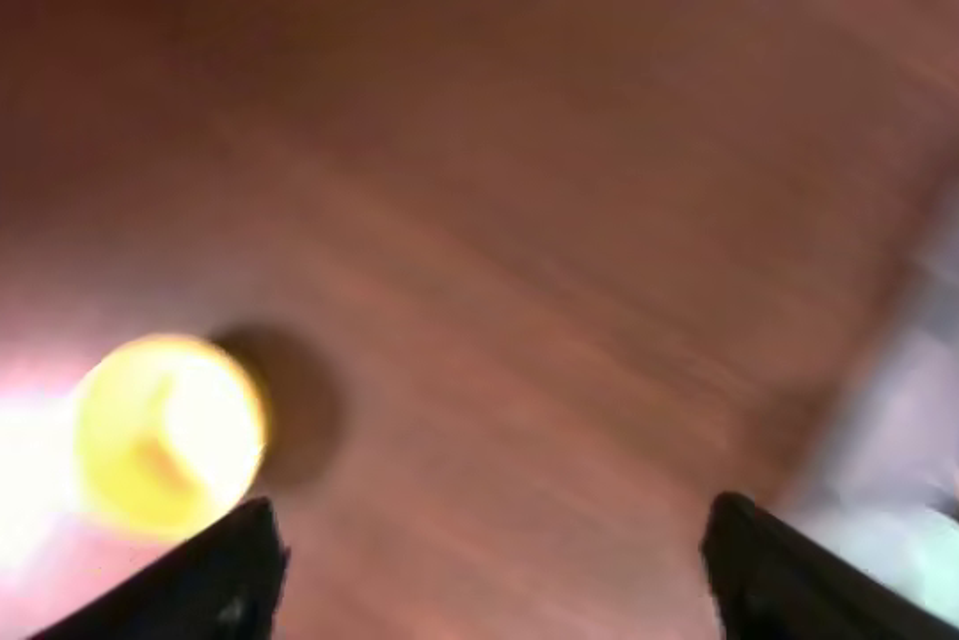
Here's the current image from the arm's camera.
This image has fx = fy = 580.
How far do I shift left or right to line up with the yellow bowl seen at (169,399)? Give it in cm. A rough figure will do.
left 23
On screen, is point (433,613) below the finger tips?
yes
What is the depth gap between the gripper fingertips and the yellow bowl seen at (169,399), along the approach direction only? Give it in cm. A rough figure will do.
26
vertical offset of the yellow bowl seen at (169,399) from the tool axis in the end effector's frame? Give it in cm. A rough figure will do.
down 15
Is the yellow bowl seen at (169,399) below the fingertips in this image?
no
